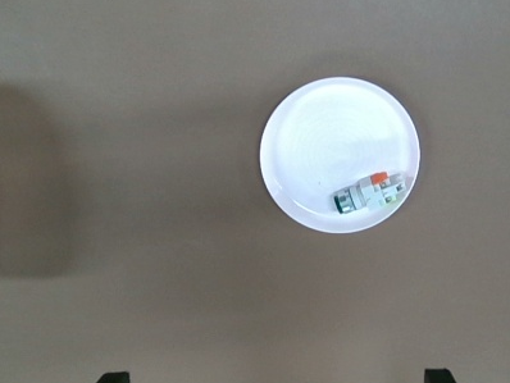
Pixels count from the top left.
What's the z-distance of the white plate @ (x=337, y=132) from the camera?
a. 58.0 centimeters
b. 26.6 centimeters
a
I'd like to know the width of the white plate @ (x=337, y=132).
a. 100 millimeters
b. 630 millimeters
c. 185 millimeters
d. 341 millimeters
c
